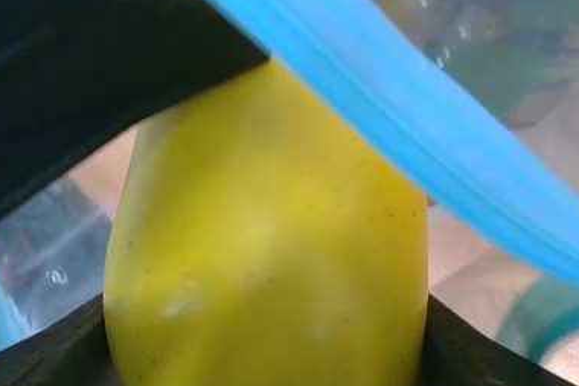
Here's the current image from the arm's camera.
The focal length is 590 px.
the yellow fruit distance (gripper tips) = 50 mm
